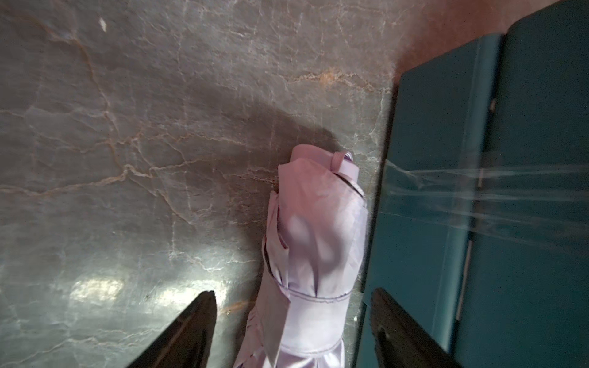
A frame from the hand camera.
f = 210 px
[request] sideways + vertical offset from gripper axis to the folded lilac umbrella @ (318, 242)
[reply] 1.3 cm right; 1.5 cm up
